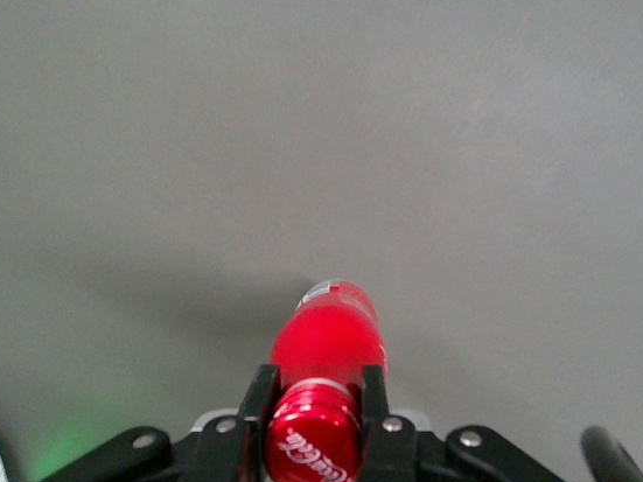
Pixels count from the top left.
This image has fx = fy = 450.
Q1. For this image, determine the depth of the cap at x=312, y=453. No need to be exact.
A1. roughly 0.12 m

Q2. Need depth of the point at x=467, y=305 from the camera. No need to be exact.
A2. roughly 0.40 m

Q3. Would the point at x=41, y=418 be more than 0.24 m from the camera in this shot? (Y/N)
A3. Y

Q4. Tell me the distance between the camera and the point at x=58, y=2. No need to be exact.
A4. roughly 0.39 m

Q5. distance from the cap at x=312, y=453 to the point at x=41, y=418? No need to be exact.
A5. roughly 0.44 m

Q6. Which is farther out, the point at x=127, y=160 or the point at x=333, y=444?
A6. the point at x=127, y=160

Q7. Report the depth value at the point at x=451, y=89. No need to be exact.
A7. roughly 0.38 m

